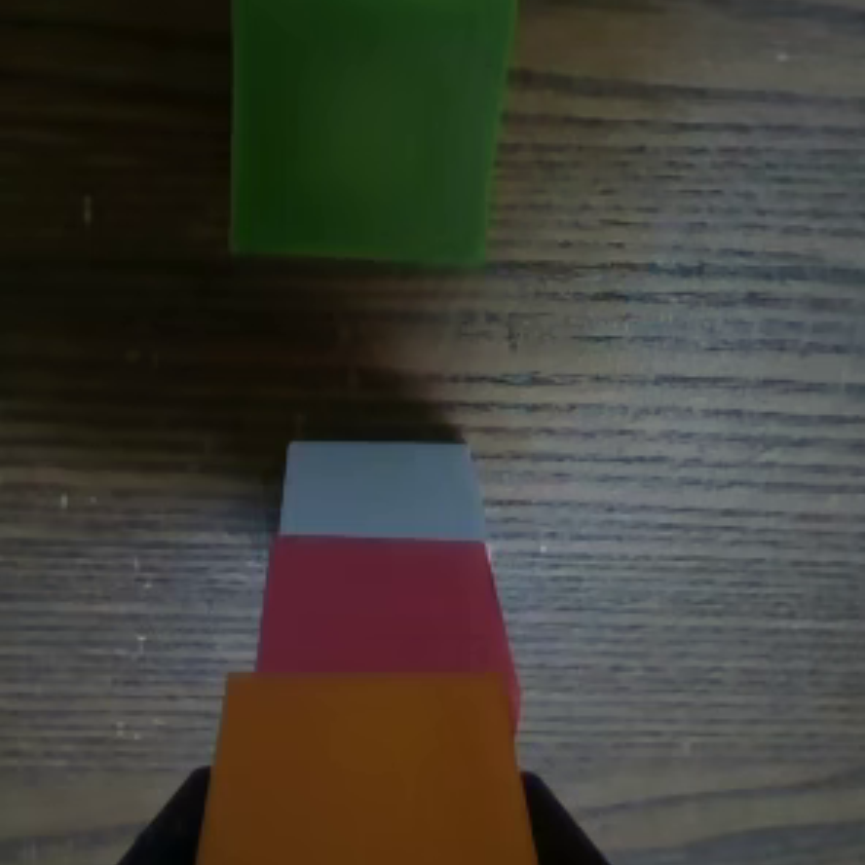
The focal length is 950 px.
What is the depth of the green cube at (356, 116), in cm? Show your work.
True span ≈ 2.5 cm
Edge pixels: (232, 108), (500, 127)
Span in pixels = √((500 - 232)² + (127 - 108)²) = 269 px
Depth = focal length · true span / span in pixels = 950 · 2.5 / 269 = 8.8 cm
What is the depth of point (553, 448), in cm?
13.7
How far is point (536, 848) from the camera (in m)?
0.078
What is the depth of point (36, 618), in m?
0.147
